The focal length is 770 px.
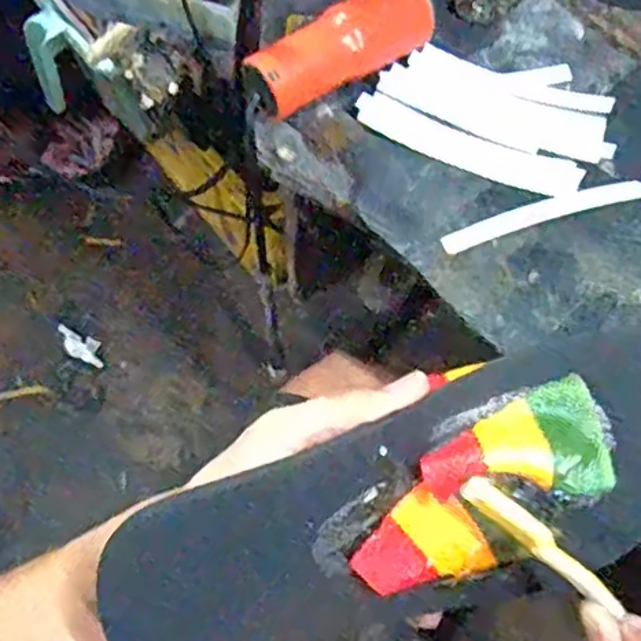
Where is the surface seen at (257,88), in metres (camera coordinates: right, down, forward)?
(-0.039, -0.143, 0.472)

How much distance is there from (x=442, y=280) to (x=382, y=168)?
0.267ft

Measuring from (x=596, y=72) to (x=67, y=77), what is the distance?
441 millimetres

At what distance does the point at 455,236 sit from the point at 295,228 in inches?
4.55

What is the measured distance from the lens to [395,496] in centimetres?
32.5

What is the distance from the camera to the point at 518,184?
0.475 m

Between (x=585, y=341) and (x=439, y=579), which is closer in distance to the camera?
(x=439, y=579)

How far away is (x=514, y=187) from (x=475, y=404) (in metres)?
0.199

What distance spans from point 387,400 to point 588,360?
159 millimetres

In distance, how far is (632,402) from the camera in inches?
16.50

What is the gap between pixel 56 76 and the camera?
26.45 inches

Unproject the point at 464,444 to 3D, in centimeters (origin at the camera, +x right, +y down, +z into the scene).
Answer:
(6.0, 5.1, 31.6)

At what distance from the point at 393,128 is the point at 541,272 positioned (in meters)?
0.129

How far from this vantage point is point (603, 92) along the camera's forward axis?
515 mm

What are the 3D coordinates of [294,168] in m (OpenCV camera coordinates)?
(-0.017, -0.098, 0.492)

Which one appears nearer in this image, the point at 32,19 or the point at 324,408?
the point at 324,408

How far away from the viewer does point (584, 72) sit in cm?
52.0

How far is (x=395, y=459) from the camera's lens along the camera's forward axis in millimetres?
324

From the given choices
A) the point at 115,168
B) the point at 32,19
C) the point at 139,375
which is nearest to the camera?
the point at 32,19

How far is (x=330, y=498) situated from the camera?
322 millimetres

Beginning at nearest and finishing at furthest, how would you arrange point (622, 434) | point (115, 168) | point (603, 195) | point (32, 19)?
point (622, 434), point (603, 195), point (32, 19), point (115, 168)

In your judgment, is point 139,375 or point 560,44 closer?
point 560,44

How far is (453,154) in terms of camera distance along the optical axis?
1.585ft
